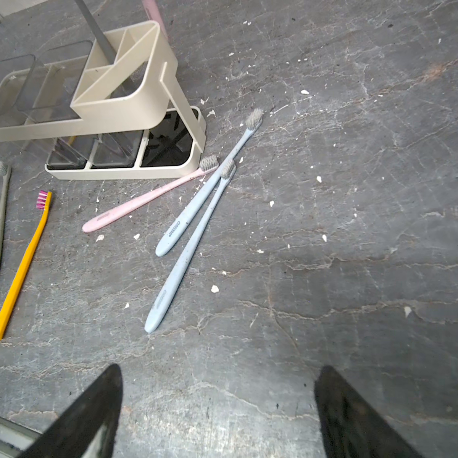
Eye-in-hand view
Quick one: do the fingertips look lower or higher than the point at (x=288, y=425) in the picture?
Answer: Higher.
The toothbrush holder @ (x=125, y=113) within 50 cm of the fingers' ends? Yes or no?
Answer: Yes.
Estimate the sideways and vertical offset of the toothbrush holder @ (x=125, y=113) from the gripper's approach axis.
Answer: 8.3 cm left, 7.3 cm up.
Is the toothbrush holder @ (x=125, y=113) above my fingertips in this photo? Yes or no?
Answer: Yes.
